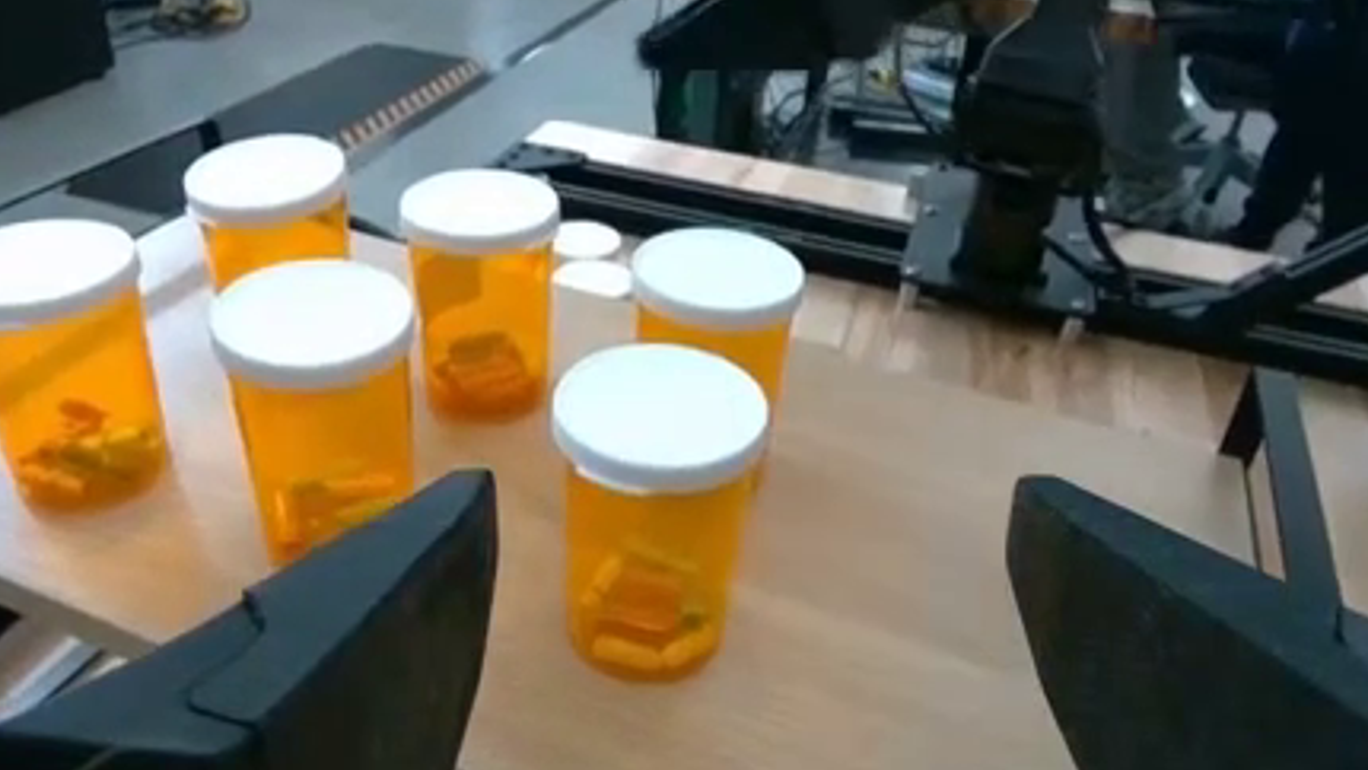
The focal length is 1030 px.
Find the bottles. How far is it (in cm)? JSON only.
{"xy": [660, 504], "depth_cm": 20.4}
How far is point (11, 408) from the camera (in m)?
0.252
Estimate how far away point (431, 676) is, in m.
0.085
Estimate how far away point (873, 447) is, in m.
0.318
